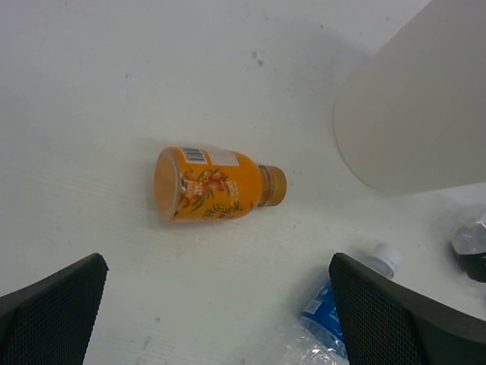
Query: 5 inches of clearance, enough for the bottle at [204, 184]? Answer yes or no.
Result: yes
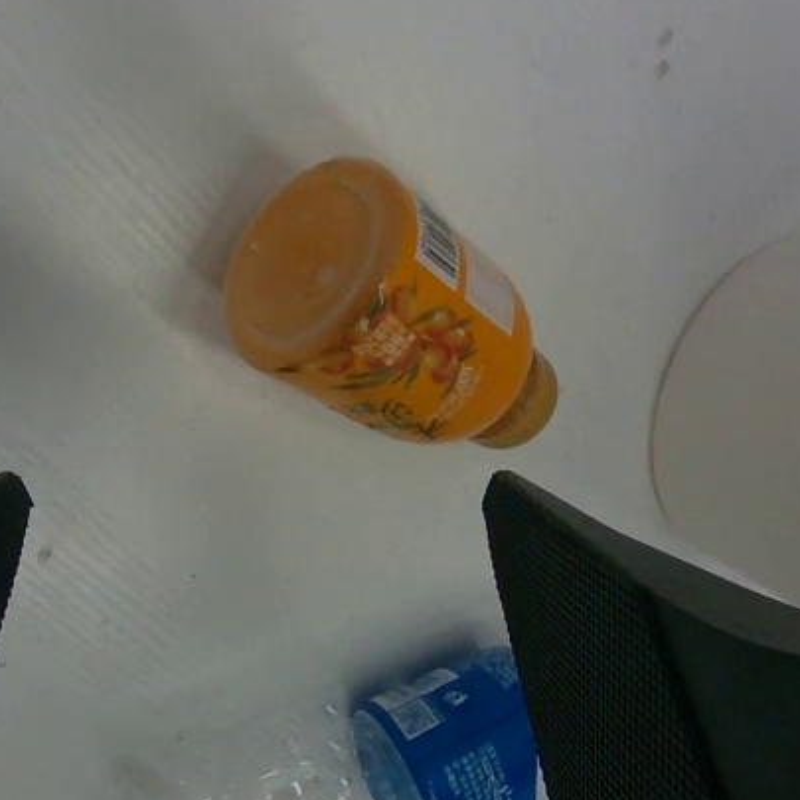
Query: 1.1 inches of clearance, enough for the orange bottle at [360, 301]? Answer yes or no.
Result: no
